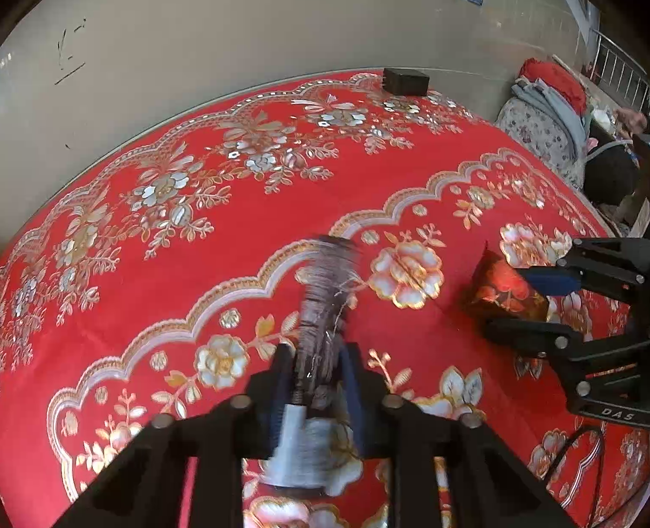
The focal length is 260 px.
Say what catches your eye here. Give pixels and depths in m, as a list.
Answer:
- long dark snack packet (326, 280): 0.139 m
- red flowered tablecloth (242, 228): 0.170 m
- brown packet (497, 289): 0.118 m
- small black box (406, 80): 0.306 m

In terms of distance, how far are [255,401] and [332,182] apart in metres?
0.167

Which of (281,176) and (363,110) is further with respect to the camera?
(363,110)

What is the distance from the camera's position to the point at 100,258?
0.511ft

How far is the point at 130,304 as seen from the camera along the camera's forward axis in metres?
0.135

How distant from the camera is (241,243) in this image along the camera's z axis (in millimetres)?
163

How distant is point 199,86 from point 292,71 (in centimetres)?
16.0

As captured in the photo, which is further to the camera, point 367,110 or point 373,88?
point 373,88

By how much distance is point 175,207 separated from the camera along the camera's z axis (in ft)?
0.601

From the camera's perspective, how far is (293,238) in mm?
165

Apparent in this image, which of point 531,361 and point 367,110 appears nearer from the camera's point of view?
point 531,361

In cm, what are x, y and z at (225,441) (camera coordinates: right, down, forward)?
(-2.6, 4.7, 5.5)

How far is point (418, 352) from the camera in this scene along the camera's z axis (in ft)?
0.413

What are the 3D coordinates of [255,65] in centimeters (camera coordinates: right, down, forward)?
(-10.5, -32.0, 31.9)

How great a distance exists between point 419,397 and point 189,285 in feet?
0.477

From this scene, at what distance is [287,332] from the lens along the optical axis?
13.1 cm

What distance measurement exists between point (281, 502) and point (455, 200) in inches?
9.23

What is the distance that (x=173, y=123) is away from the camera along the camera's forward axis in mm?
283
